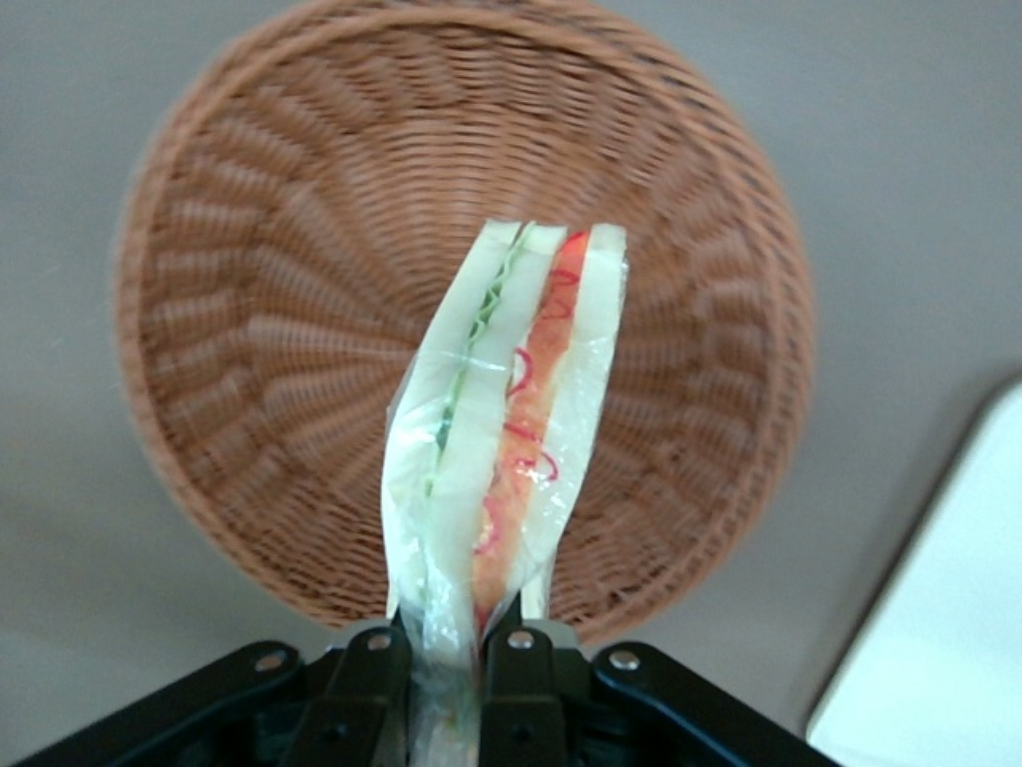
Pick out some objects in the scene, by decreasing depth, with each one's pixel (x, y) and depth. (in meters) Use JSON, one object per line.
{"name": "white rectangular board", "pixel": [933, 676], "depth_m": 0.348}
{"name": "brown wicker basket", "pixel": [296, 227], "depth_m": 0.287}

